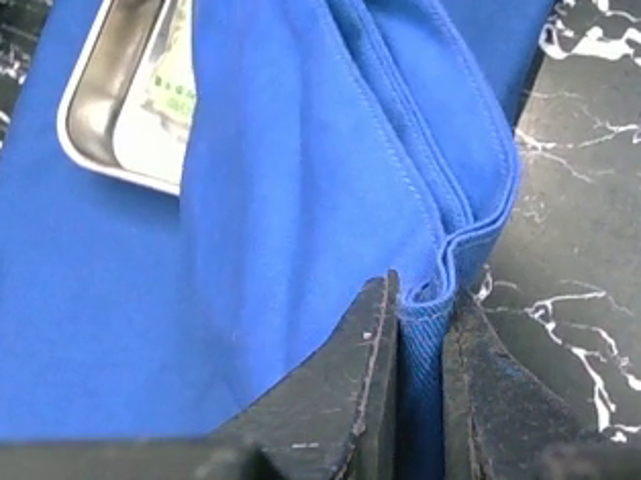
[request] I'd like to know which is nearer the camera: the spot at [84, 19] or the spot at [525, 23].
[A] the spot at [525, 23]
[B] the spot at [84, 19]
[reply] A
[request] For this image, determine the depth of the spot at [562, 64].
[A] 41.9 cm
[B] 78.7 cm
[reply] A
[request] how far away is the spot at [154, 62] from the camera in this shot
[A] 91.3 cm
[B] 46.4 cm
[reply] B
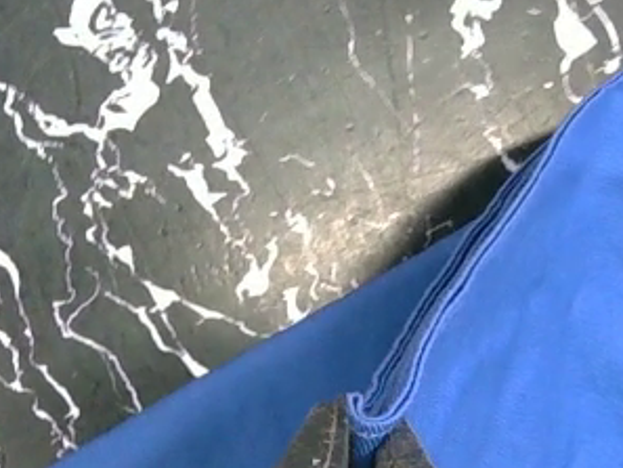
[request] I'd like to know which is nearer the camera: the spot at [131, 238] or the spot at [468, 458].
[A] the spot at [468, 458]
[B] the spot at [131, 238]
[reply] A
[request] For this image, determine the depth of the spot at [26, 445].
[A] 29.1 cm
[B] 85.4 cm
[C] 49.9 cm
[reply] A
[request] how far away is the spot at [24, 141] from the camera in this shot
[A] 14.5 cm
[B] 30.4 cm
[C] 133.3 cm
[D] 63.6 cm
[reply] B
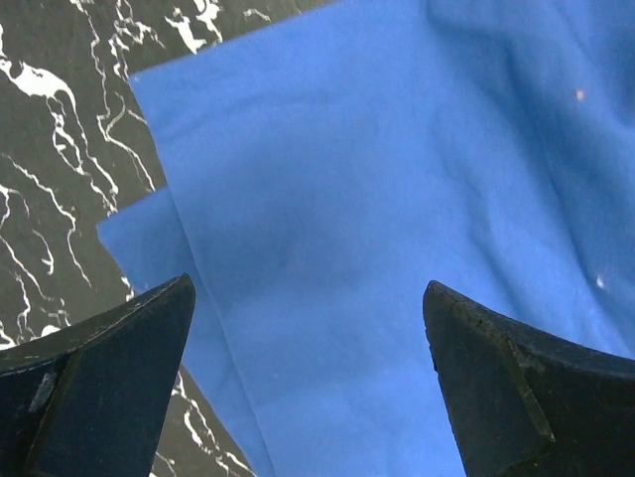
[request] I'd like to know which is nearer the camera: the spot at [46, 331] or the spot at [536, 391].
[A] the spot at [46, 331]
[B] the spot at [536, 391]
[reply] B
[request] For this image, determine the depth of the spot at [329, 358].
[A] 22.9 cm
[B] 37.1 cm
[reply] A
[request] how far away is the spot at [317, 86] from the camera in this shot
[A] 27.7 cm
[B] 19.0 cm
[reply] B
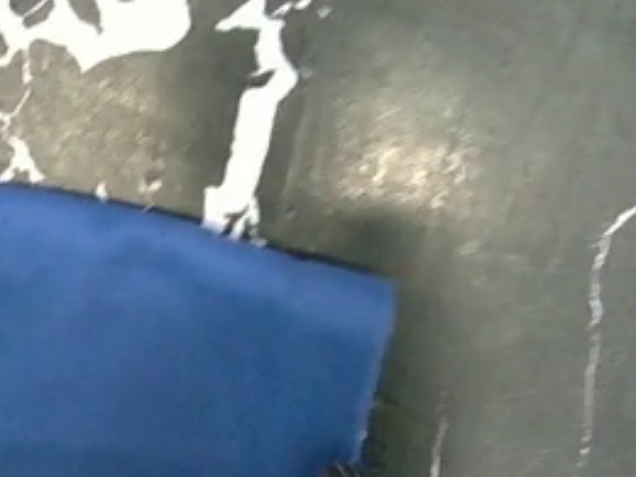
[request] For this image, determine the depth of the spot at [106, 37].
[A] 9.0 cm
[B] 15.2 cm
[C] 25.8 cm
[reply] B
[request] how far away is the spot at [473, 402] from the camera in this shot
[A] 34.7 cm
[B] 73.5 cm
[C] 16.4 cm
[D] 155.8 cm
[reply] C
